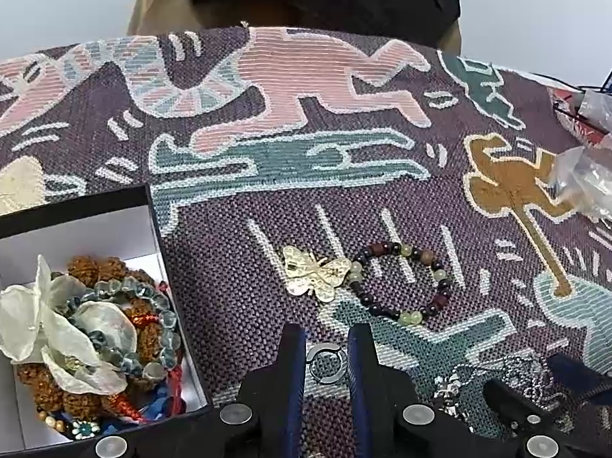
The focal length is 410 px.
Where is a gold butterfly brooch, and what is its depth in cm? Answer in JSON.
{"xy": [306, 273], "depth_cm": 23.9}
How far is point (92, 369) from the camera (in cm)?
14.1
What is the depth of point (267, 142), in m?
0.31
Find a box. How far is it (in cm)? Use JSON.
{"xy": [6, 434], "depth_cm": 12.0}
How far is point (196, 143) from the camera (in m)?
0.29
